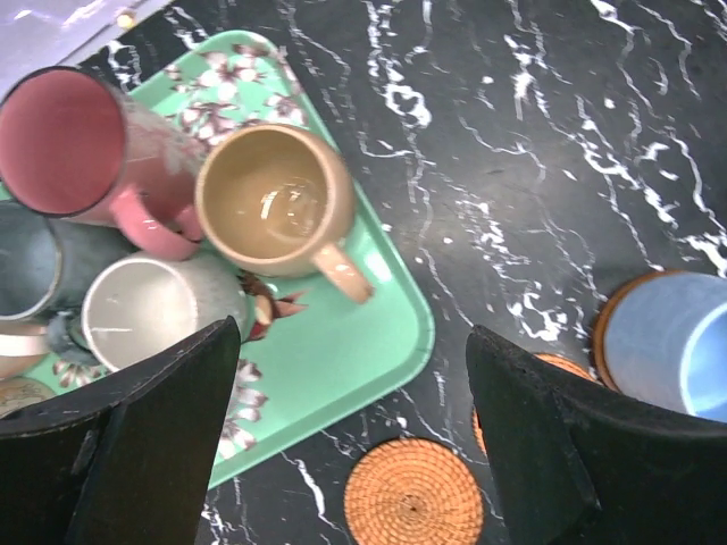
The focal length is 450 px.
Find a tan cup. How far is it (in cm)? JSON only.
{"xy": [266, 159], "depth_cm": 30.6}
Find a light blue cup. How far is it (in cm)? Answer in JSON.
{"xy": [665, 340], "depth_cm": 25.4}
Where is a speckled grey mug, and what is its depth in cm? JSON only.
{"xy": [39, 273], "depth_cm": 35.7}
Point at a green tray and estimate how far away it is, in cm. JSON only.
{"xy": [336, 354], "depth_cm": 35.3}
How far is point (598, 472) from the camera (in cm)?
6.6
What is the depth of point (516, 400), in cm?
10.0
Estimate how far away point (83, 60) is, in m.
0.38
